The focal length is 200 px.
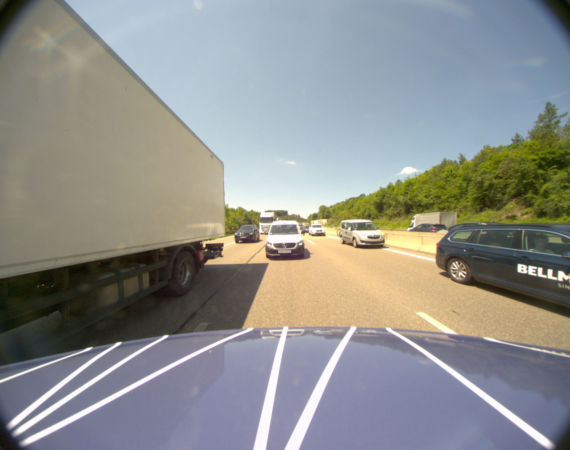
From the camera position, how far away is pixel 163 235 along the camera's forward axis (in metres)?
3.75

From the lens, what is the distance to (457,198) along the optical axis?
145ft

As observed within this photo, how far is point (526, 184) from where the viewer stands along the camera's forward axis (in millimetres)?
31236

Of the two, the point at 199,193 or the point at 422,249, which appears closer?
the point at 199,193

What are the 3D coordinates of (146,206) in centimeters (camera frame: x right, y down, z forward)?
(-231, -34, 331)

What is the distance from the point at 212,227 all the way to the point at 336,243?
493 inches

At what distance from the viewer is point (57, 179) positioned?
6.61ft

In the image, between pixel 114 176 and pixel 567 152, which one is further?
pixel 567 152

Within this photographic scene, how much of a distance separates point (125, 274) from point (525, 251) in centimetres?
720

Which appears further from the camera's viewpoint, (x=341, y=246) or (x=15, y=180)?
(x=341, y=246)

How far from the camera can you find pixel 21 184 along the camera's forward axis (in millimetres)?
1745

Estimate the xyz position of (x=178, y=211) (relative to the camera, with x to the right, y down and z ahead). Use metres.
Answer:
(-2.32, -0.34, 4.33)

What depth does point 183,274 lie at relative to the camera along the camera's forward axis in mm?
4763

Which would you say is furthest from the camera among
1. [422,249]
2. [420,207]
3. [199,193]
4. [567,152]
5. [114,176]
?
[420,207]

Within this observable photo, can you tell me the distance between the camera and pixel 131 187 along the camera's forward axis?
9.88 feet

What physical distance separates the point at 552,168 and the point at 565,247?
40.8m

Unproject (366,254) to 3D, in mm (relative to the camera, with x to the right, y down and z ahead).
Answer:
(4274, 1449, 10649)

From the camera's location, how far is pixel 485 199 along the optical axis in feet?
121

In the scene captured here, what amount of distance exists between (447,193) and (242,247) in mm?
50385

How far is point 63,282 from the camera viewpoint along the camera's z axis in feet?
6.78

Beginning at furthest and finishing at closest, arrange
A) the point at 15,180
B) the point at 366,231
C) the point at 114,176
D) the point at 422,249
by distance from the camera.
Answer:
the point at 366,231 > the point at 422,249 > the point at 114,176 > the point at 15,180

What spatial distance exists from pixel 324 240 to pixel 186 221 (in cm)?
1710

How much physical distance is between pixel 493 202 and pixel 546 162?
385 inches
